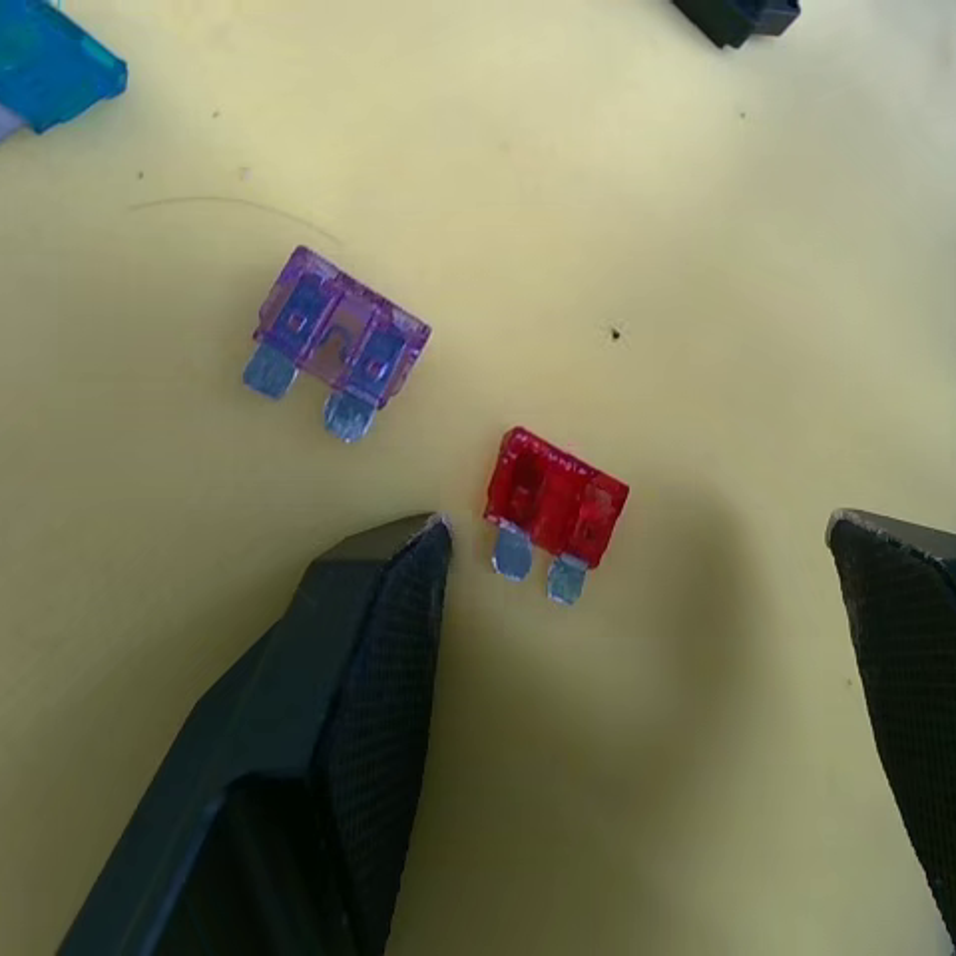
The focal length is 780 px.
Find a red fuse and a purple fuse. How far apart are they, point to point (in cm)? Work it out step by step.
Red fuse: at (552, 502), depth ~ 10.3 cm
Purple fuse: at (325, 327), depth ~ 9.1 cm
Difference in the image plane ~ 3.4 cm
Depth difference = 10.3 - 9.1 = 1.2 cm
Distance = sqrt(difference in the image plane**2 + depth difference**2) = sqrt(3.4**2 + 1.2**2) = 3.6 cm
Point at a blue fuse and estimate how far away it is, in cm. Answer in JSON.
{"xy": [38, 70], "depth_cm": 8.3}
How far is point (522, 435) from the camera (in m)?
0.103
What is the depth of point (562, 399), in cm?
11.5
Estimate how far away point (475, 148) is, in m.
0.126
